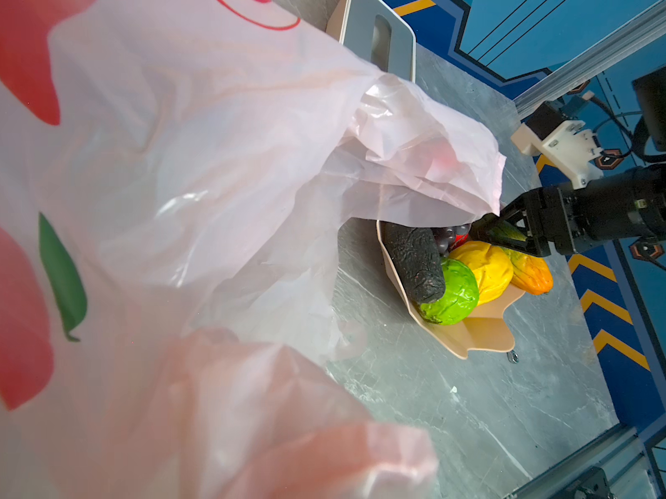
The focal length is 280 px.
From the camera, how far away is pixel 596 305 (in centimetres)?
69.6

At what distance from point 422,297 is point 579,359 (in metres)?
0.505

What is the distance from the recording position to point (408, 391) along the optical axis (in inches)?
12.82

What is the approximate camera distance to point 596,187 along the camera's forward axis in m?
0.303

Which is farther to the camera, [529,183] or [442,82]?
[529,183]

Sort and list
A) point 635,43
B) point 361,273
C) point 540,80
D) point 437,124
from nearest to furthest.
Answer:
point 437,124 → point 361,273 → point 635,43 → point 540,80

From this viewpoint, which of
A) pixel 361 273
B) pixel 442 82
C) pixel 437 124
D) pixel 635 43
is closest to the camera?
pixel 437 124

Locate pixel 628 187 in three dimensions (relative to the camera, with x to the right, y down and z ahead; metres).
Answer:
(0.268, -0.054, 0.283)

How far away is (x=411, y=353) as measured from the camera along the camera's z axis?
344mm

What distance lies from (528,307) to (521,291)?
15.6cm

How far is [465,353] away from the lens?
313mm

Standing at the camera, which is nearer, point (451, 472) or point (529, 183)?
point (451, 472)

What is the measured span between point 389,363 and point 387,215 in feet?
0.537

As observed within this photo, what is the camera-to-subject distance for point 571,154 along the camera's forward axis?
1.069 feet

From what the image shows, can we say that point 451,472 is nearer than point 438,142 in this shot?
No

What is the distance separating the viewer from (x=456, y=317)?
306 millimetres

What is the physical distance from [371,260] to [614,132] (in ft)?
2.406

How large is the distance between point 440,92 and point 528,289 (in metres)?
0.377

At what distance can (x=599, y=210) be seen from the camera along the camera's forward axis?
297 millimetres

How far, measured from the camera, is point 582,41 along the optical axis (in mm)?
670

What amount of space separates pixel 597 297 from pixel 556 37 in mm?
548

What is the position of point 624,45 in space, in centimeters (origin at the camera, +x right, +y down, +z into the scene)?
(62.1, -41.1, 66.0)

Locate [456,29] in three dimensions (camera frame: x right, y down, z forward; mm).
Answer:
(247, -417, 587)
